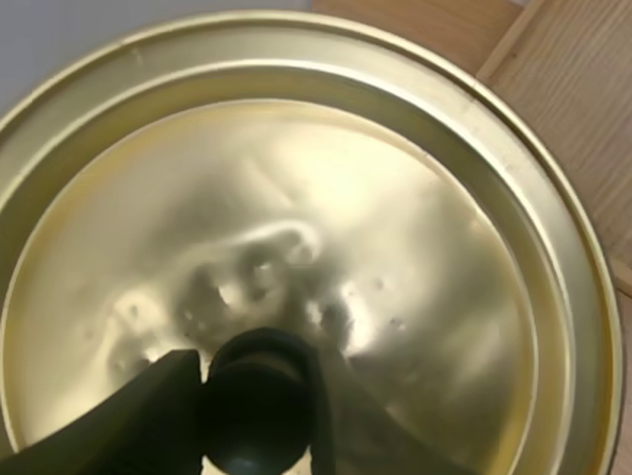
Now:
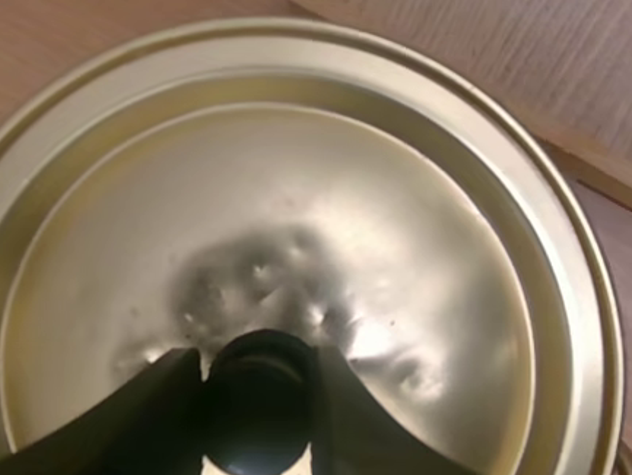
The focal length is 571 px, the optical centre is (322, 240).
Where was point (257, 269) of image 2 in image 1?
moved
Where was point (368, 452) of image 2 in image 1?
on the gripper
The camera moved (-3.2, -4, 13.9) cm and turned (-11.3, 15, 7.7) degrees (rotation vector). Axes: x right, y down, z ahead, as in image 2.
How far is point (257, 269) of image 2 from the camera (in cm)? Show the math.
Same point in image 1: it moved, so can't triangulate
Depth by eye ~ 14.2 cm
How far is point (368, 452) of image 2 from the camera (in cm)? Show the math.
Same point in image 1: it moves with the camera, so can't triangulate
Depth by eye ~ 7.2 cm
